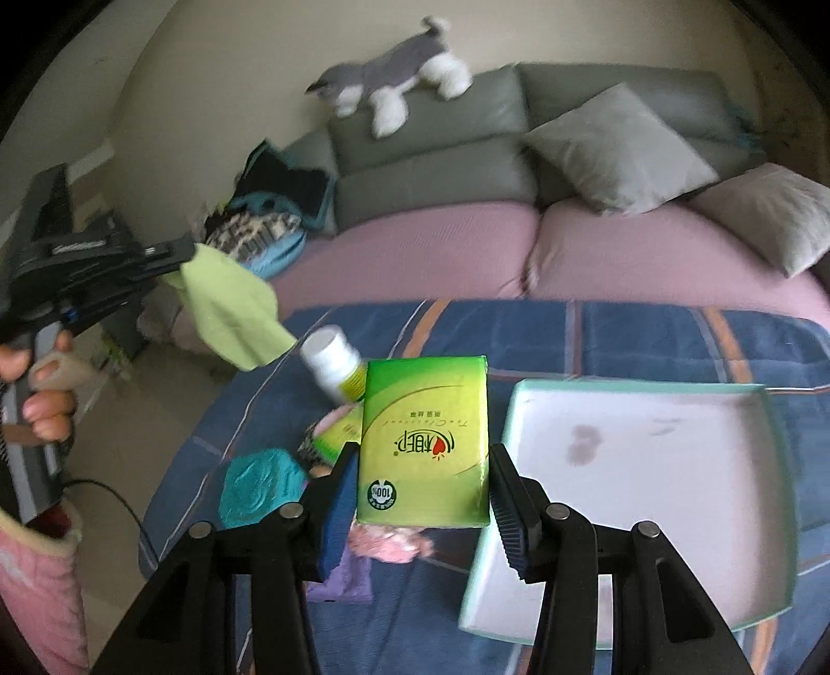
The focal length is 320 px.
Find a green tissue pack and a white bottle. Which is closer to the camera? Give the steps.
Green tissue pack: pixel (426, 442), depth ≈ 10.8 cm
White bottle: pixel (337, 366), depth ≈ 34.9 cm
Comparison: 10.8 < 34.9
Closer to the camera: green tissue pack
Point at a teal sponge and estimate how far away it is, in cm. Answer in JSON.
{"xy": [260, 486], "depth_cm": 23.5}
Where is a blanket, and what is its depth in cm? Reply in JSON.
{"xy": [649, 338], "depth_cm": 31.3}
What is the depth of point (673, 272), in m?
0.38
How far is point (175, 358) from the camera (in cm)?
211.5
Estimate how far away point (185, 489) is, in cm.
35.2
